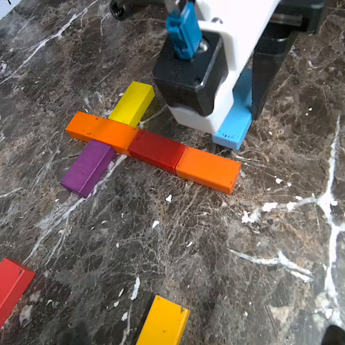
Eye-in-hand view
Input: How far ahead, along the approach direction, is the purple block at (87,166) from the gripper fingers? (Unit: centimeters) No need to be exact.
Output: 18
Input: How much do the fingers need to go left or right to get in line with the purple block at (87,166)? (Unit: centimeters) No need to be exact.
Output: 12 left
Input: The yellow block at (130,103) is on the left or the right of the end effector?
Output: left
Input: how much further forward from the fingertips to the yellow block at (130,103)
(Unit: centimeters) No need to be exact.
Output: 24
